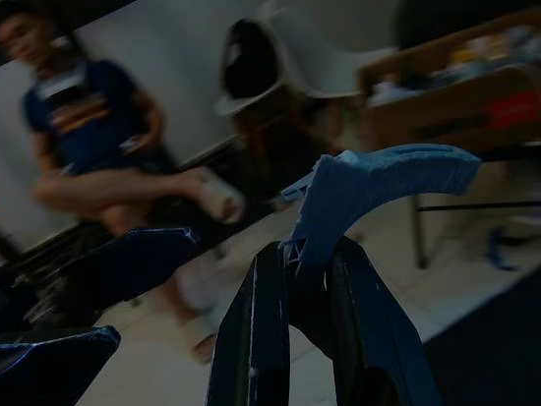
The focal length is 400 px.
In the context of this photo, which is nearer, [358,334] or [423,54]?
[358,334]

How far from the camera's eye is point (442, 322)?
37.31 inches

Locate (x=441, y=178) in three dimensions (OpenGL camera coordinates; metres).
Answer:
(0.040, 0.006, -0.092)

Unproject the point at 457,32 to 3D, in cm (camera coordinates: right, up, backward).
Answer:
(45.0, 40.9, -94.1)

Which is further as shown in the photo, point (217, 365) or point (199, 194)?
point (199, 194)

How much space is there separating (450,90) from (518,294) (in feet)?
1.626

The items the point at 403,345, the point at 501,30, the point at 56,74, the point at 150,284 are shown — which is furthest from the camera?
the point at 56,74

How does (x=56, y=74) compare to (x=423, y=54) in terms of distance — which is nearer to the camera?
(x=423, y=54)

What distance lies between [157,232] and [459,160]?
0.469 feet

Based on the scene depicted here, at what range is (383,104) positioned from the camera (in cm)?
82.6

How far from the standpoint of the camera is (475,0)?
93.4 centimetres

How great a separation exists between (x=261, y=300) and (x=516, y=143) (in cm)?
92.6

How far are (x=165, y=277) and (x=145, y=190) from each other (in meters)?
1.026

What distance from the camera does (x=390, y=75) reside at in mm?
1004

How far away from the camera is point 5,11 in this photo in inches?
50.66

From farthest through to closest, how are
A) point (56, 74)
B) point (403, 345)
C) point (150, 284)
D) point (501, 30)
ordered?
point (56, 74) → point (501, 30) → point (150, 284) → point (403, 345)

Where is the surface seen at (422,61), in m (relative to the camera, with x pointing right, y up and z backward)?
(0.376, 0.350, -0.972)

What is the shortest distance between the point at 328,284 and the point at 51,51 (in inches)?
62.05

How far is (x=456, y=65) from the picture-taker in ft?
2.765

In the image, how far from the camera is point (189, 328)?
1251 millimetres

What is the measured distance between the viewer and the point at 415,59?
0.973 m

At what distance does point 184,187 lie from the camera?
118.4 centimetres
